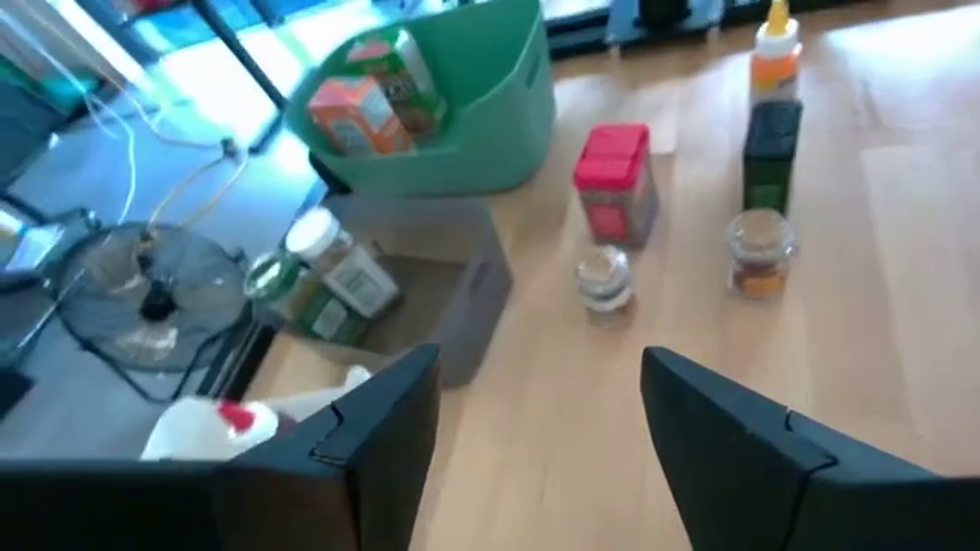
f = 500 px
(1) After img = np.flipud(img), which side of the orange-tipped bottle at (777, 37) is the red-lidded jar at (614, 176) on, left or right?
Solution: Left.
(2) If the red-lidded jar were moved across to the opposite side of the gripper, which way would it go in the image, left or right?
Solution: Left.
